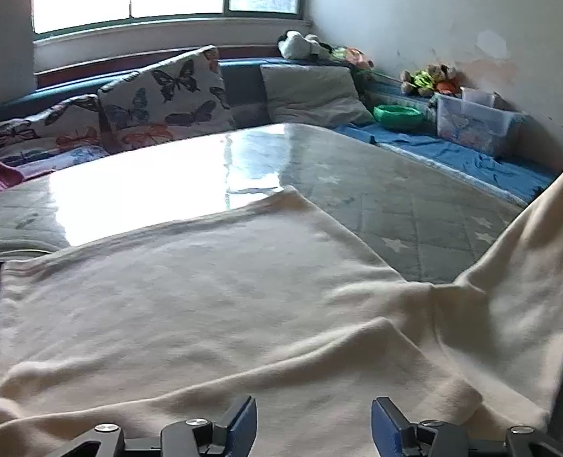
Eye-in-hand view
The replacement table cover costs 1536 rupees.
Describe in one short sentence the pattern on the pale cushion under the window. The cushion is printed with butterflies.
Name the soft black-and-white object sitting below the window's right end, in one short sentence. It is a stuffed toy.
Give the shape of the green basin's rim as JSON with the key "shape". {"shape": "round"}
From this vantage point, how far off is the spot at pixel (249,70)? I'd say 2.18 m.
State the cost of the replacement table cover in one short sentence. The replacement table cover costs 1536 rupees.
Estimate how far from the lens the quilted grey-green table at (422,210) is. About 0.43 m.
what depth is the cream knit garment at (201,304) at Looks like 0.26 m.
